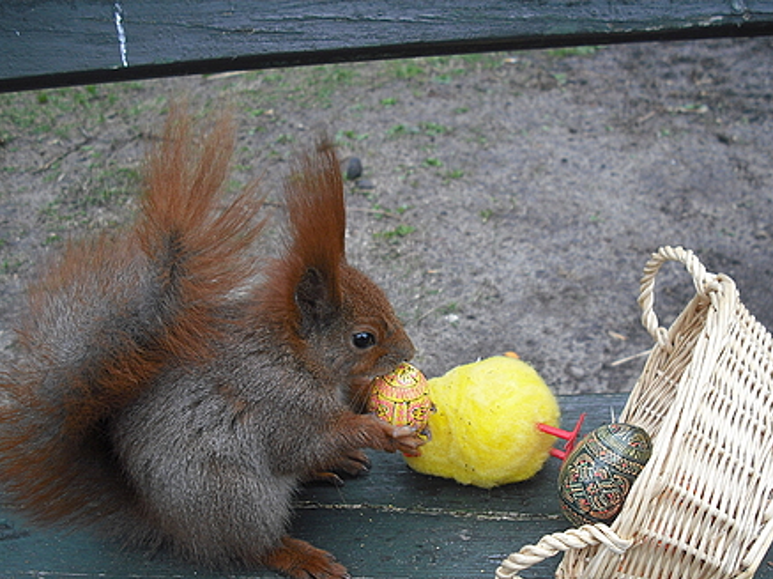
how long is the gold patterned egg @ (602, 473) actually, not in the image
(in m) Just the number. 0.043
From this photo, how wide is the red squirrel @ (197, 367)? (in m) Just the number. 0.170
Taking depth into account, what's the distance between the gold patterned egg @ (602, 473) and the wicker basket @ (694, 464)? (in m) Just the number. 0.040
